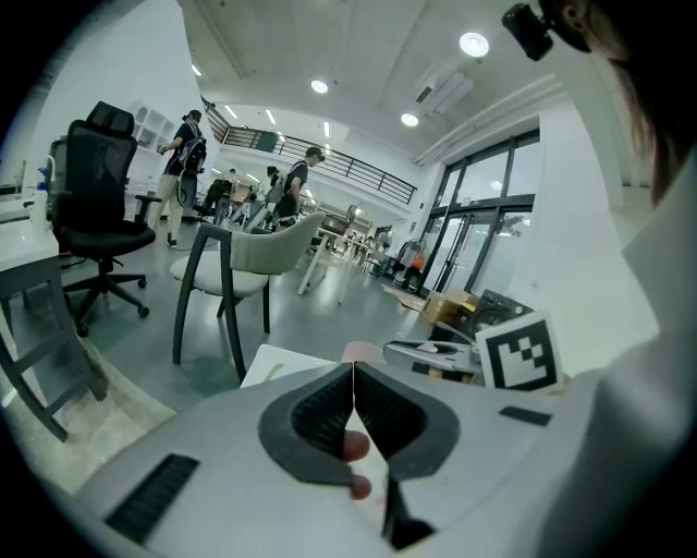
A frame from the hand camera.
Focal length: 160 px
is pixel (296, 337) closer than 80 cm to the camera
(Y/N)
N

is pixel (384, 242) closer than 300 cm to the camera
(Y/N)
N

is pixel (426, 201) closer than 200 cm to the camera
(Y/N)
N

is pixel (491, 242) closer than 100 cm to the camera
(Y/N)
N

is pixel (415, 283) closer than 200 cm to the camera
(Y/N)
N

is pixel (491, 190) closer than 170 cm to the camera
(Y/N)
N

